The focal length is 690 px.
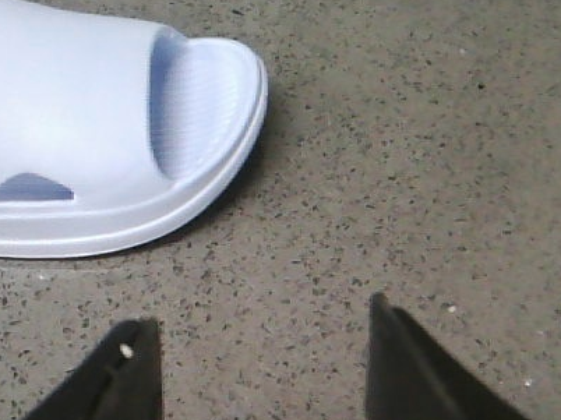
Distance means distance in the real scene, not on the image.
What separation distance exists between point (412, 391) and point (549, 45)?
29.8cm

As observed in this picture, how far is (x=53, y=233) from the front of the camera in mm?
252

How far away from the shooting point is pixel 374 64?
0.332 meters

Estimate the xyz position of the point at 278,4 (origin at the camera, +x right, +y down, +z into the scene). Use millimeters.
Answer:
(-1, -107, 356)

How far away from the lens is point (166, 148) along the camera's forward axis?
0.267m

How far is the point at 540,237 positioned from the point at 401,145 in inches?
2.66

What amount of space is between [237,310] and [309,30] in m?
0.160

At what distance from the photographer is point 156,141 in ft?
0.856

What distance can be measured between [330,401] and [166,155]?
0.108 m

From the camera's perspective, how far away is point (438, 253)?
0.272m

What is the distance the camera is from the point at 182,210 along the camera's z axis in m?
0.256

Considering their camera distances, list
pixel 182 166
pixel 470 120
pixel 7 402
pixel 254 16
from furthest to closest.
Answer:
pixel 254 16 > pixel 470 120 > pixel 182 166 > pixel 7 402

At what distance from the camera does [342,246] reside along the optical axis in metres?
0.272

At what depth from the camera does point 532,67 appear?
335mm

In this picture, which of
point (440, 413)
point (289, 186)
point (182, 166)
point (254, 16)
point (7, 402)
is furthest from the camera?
point (254, 16)

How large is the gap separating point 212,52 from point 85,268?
0.349ft

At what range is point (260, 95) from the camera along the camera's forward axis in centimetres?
27.7

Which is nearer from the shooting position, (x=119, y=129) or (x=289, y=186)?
(x=119, y=129)

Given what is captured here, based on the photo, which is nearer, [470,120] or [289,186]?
[289,186]

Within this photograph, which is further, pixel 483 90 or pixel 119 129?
pixel 483 90

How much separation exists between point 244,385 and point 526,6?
0.250 m

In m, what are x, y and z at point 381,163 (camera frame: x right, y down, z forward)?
(0.043, -0.020, 0.296)

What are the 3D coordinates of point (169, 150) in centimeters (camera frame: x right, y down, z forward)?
(-4.4, -2.4, 26.7)
